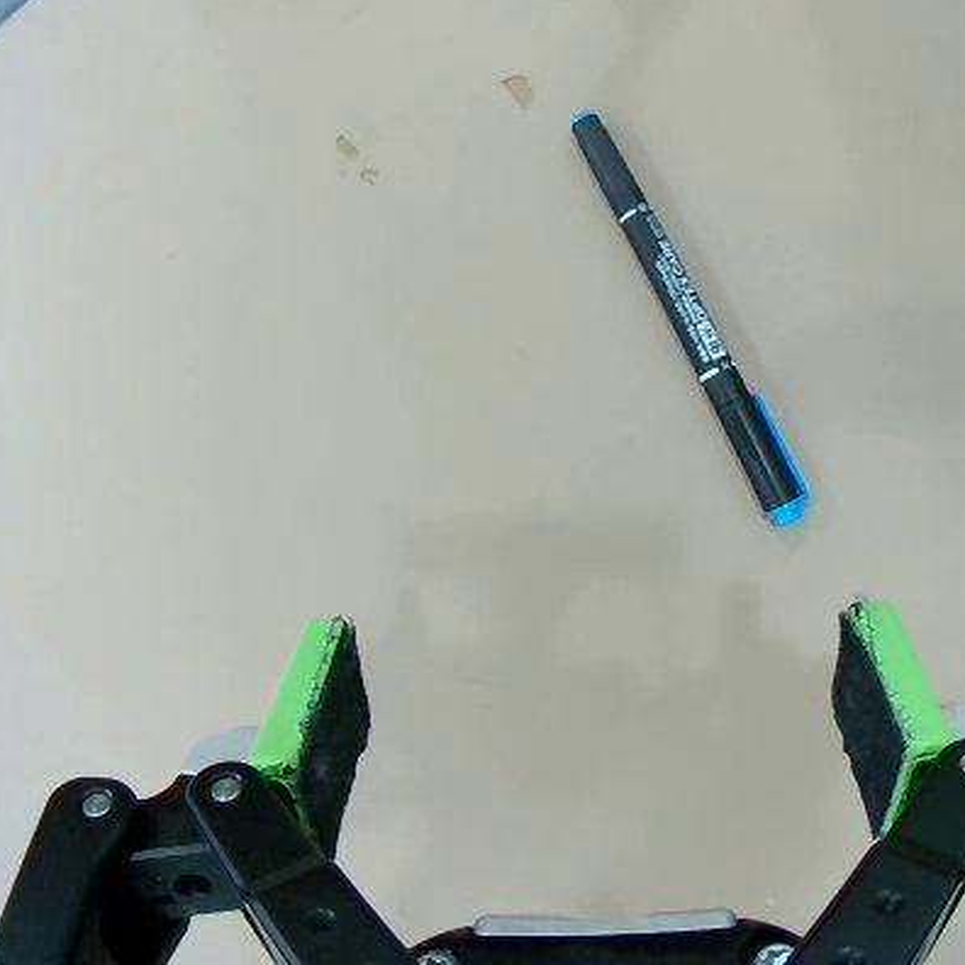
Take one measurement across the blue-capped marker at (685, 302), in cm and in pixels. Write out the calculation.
Actual span ≈ 13.1 cm
Edge pixels: (589, 113), (796, 519)
Apparent span = sqrt((796 - 589)^2 + (519 - 113)^2) = 456 px
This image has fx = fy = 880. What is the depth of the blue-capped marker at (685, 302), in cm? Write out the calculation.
Depth = focal length * actual span / apparent span = 880 * 13.1 / 456 = 25.3 cm
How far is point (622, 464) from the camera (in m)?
0.25
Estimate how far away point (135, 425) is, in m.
0.27
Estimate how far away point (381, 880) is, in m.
0.25
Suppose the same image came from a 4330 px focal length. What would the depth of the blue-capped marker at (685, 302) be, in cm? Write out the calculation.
Depth = focal length * actual span / apparent span = 4330 * 13.1 / 456 = 124.4 cm
